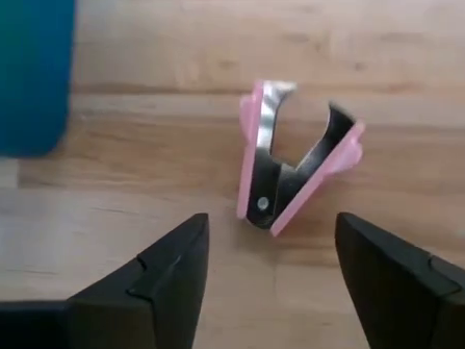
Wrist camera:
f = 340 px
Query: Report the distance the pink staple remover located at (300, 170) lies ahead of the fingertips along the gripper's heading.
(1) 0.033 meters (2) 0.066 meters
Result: 1
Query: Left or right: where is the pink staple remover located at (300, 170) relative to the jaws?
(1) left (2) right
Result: 2
